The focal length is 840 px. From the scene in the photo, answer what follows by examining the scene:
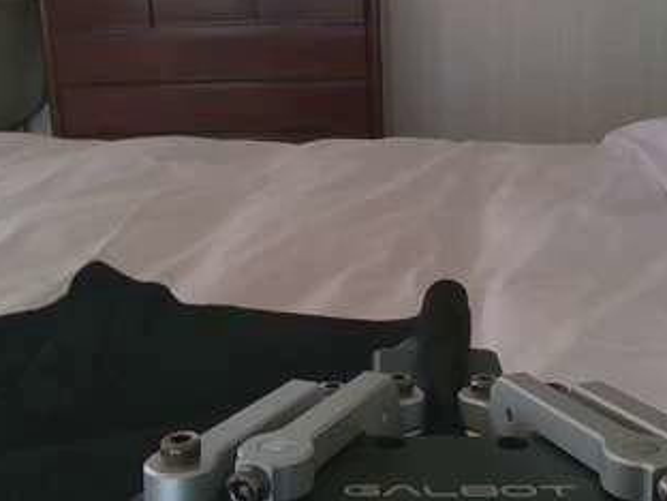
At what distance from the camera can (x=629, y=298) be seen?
2.174ft

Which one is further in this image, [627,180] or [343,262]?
[627,180]

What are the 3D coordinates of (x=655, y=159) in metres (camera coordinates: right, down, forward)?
(0.432, -0.121, 1.093)

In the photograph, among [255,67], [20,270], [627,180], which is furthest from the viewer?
[255,67]

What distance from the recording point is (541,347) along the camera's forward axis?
601mm

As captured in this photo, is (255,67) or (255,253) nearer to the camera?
(255,253)

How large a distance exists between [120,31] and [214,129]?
449 mm

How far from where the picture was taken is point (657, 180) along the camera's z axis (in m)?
1.03

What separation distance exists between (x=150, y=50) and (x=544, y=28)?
1444mm

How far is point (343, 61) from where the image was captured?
107.24 inches

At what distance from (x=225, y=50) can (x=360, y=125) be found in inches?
20.08

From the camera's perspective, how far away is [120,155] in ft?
3.92

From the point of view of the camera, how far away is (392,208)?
0.94m

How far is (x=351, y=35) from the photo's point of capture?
8.833ft

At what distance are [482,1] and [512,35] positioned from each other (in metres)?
0.17

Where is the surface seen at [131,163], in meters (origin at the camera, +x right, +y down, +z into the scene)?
(-0.274, -0.120, 1.157)

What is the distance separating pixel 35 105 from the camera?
3212 mm

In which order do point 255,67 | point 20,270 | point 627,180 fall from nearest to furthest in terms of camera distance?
point 20,270, point 627,180, point 255,67

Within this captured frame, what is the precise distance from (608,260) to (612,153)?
0.49m

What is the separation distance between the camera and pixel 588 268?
729mm

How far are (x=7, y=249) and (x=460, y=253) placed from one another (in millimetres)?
450

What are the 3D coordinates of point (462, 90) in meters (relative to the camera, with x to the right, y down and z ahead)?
(0.504, -0.619, 3.196)

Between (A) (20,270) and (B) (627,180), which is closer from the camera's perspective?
(A) (20,270)
